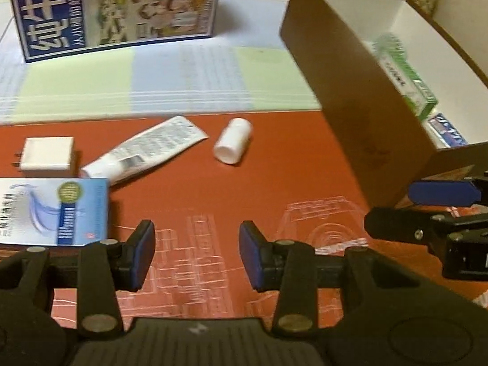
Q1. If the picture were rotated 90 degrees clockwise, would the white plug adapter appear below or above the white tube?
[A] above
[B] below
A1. [A] above

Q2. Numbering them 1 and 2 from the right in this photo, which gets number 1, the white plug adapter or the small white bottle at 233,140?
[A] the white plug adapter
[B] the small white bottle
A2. [B] the small white bottle

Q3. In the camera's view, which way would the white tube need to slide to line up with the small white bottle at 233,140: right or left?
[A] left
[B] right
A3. [B] right

